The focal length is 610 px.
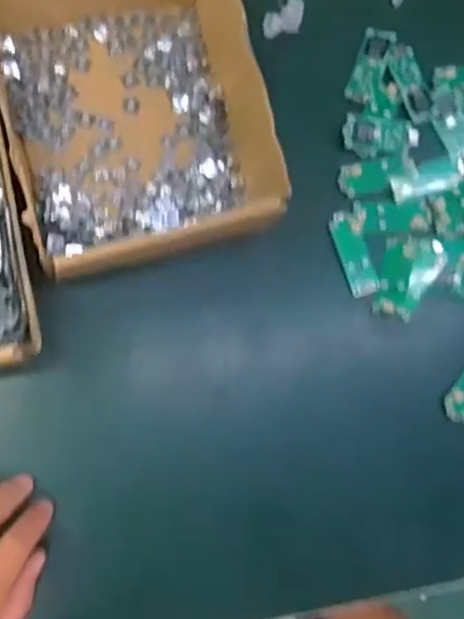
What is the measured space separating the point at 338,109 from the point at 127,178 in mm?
147

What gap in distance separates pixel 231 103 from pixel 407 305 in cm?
16.9

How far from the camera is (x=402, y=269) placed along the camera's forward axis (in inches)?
16.22

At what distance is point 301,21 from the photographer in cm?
43.3

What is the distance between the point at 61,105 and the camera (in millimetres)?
376

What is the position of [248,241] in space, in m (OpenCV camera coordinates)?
(0.007, -0.040, 0.399)

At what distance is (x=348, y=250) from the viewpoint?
41.1cm

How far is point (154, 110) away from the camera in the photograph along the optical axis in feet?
1.284

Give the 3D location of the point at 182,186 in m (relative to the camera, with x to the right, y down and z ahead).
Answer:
(-0.034, -0.073, 0.385)

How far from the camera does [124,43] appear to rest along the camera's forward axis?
39.5 centimetres

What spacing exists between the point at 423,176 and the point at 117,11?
0.727 ft

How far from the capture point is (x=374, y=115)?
1.411ft

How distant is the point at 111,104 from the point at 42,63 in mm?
49

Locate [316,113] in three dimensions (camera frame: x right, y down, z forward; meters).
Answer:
(0.050, -0.123, 0.423)

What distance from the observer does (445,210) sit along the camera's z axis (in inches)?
16.86

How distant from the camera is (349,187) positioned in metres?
0.419
